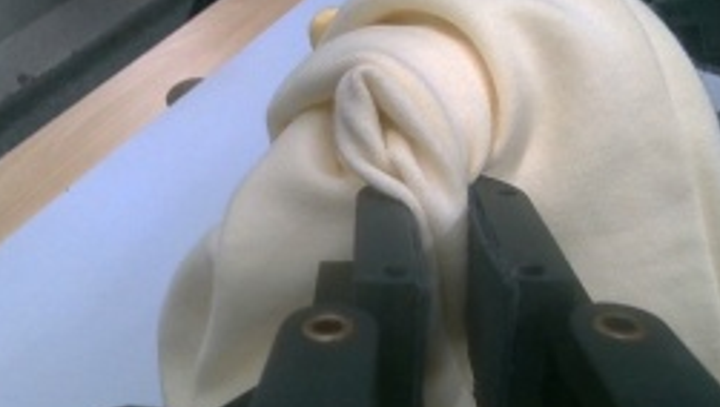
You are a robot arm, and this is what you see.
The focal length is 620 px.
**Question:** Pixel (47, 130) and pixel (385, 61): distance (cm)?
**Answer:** Around 53.1cm, point to point.

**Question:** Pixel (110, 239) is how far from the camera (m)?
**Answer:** Maybe 0.453m.

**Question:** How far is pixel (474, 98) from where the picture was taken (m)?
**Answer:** I'd estimate 0.111m.

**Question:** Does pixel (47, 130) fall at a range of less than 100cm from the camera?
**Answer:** Yes

